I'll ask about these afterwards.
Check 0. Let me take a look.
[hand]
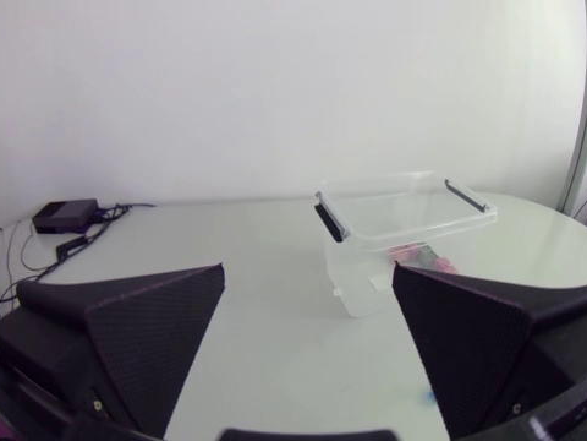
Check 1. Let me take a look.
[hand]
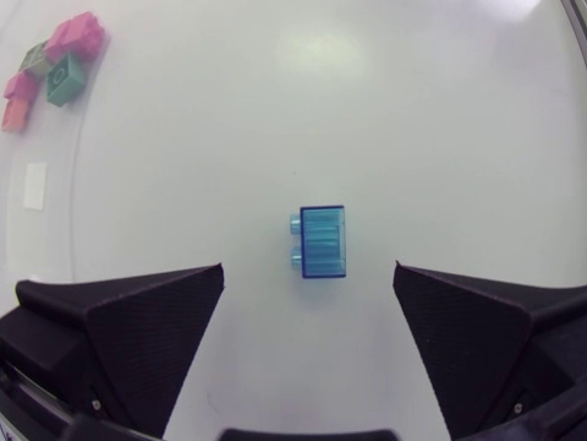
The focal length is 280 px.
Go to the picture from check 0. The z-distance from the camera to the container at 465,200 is 448mm.
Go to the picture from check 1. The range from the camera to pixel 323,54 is 149mm.
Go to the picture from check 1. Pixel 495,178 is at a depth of 142mm.
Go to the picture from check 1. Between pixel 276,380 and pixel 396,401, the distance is 80mm.
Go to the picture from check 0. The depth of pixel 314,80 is 647mm.
